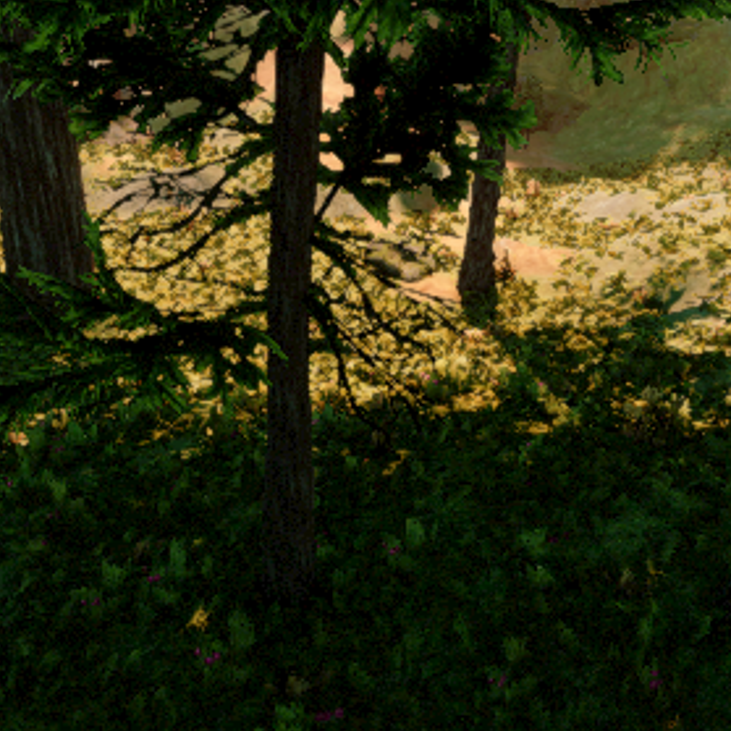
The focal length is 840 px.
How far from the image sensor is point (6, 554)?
372 inches

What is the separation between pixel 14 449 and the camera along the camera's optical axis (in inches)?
519

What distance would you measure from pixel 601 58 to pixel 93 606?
664cm

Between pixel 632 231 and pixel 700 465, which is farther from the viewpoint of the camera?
pixel 632 231

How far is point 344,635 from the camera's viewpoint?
25.1 ft

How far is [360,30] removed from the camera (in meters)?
3.38

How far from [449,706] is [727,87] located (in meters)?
39.5

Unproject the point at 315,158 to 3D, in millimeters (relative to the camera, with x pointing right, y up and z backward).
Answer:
(-344, 1494, -5793)

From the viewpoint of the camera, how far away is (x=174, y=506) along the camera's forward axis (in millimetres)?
9912

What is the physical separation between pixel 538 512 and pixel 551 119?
34.7 m

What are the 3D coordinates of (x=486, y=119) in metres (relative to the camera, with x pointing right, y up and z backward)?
(1.01, 2.08, -6.72)

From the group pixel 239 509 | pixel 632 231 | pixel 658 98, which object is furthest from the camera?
pixel 658 98

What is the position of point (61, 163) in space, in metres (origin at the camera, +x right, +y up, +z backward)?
(-6.59, 4.51, -18.10)

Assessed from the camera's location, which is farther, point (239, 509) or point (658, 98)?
point (658, 98)

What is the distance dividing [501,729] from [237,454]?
17.8 feet

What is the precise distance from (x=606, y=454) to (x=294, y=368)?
14.7 ft

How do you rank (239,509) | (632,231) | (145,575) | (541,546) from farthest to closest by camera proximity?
(632,231), (239,509), (145,575), (541,546)

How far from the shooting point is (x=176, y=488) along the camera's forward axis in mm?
9611

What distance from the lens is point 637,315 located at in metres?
15.8

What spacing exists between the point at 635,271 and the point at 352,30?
1563 centimetres

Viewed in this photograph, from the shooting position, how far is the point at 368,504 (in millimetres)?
9399

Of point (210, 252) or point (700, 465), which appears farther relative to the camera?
point (210, 252)

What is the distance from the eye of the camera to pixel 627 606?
7270mm
